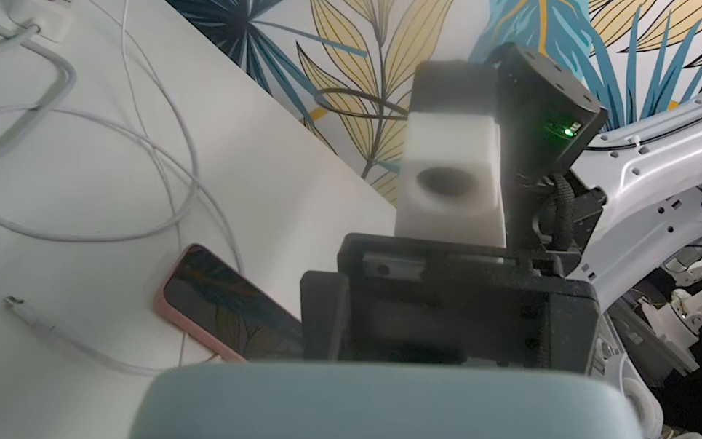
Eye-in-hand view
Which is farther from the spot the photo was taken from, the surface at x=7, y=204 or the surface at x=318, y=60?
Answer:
The surface at x=318, y=60.
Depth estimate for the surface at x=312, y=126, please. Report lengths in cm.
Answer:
83.9 cm.
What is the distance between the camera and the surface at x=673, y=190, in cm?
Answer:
36.2 cm.
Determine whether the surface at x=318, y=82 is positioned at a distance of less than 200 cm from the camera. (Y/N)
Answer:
Y.
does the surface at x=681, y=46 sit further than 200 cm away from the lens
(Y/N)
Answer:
N.
